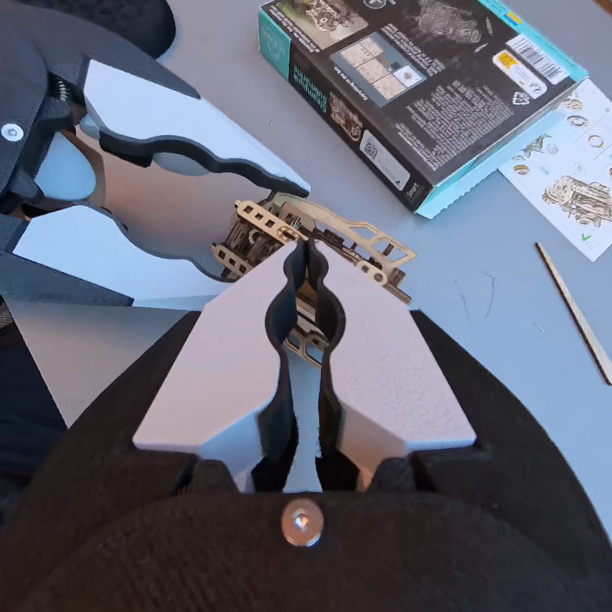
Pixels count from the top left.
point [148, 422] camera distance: 7.0 centimetres.
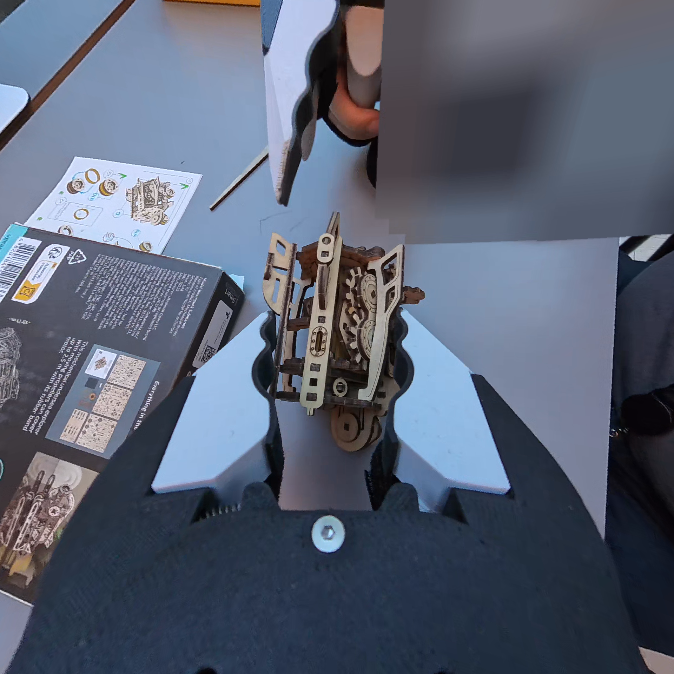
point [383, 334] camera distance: 12.7 centimetres.
